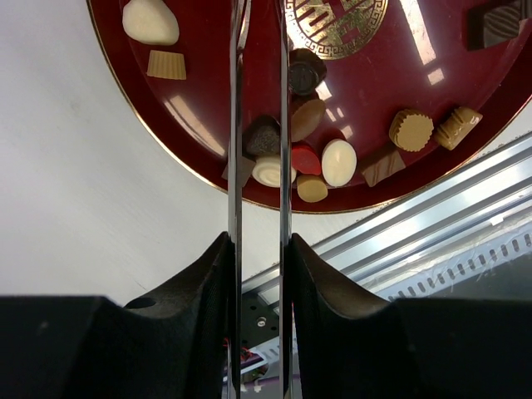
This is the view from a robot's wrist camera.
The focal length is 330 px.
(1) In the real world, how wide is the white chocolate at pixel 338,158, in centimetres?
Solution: 3 cm.
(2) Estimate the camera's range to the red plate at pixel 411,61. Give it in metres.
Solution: 0.23 m.
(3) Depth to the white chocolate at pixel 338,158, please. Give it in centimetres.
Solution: 25 cm.
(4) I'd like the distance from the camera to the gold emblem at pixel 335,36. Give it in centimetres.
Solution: 22 cm.
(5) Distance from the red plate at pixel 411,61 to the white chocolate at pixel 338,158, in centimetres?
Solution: 8 cm.
